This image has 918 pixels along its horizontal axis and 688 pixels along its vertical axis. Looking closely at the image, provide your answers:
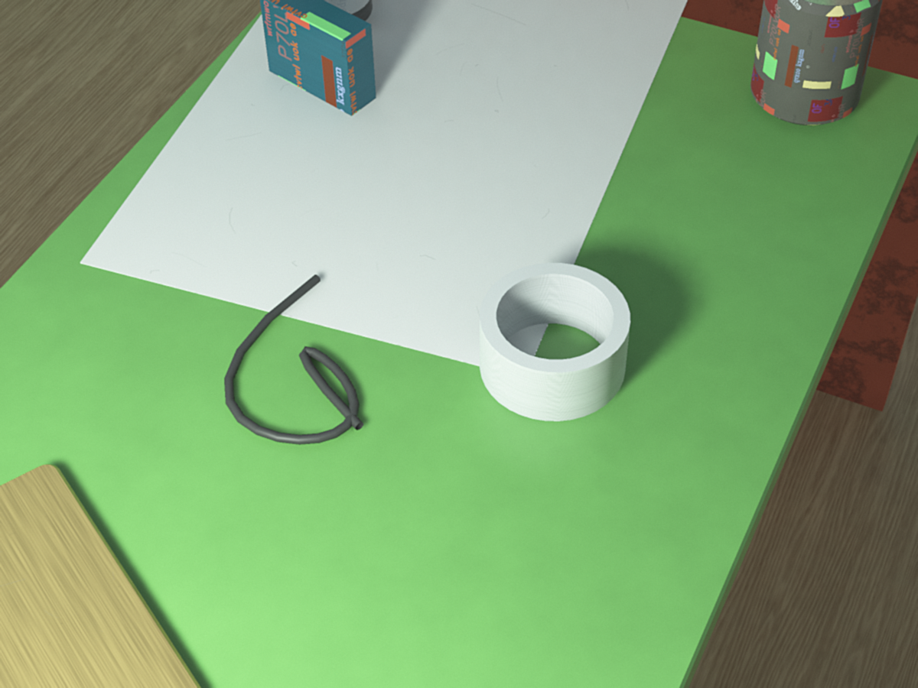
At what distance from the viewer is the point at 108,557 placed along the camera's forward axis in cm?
91.9

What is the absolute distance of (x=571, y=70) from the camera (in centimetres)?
124.3

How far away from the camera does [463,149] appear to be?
118.0cm

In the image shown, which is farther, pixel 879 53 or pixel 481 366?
pixel 879 53

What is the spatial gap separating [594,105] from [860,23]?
0.21 m

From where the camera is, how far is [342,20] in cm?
117.2

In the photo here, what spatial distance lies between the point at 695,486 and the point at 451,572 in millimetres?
165

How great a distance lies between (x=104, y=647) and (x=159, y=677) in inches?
1.55

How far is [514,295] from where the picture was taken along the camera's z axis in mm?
1023

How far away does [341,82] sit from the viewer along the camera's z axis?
1.19 meters

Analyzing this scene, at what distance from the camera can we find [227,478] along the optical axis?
97.3 centimetres

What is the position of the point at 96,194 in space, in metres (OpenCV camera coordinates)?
(-0.271, -0.112, 1.152)

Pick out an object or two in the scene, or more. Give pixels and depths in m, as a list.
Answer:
- box [320, 51]: 1.183 m

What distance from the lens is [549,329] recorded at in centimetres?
105.5

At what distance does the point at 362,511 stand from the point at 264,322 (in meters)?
0.17

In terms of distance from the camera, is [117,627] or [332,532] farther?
[332,532]

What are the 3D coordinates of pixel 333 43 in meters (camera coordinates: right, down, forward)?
(-0.095, -0.227, 1.166)

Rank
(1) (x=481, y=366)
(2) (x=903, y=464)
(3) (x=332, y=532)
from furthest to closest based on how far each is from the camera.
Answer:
(2) (x=903, y=464) → (1) (x=481, y=366) → (3) (x=332, y=532)
